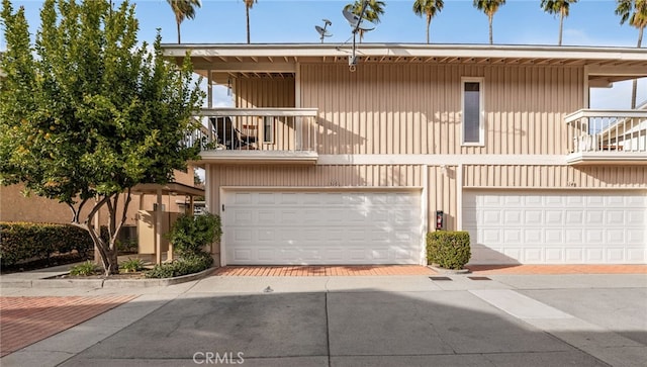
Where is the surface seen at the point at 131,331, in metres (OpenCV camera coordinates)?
(-2.58, 1.99, 4.57)

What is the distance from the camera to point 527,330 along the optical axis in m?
4.53

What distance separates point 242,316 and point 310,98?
5.98m

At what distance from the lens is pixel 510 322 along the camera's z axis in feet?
15.9

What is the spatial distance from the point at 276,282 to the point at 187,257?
238 centimetres

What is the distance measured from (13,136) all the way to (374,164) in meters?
7.63

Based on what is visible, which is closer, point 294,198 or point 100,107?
point 100,107

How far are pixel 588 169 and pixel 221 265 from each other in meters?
10.0

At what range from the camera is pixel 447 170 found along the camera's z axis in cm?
902

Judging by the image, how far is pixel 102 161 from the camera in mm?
6398

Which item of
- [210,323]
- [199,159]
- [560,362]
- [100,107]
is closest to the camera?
[560,362]

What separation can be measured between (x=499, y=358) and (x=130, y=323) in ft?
15.9

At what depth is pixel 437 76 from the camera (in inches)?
362

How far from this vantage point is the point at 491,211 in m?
9.14

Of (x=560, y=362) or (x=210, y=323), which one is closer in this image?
(x=560, y=362)

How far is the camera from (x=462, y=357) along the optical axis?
374 cm

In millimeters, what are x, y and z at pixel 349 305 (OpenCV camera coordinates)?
(426, 2022, 5613)

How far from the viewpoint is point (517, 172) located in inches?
357

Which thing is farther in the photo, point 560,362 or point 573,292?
point 573,292

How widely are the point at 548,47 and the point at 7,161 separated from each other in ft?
40.4

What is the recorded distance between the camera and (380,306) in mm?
5559

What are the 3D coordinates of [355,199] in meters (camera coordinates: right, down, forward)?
(0.85, 0.43, 9.07)

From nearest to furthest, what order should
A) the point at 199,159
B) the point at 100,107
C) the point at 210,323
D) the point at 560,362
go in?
1. the point at 560,362
2. the point at 210,323
3. the point at 100,107
4. the point at 199,159
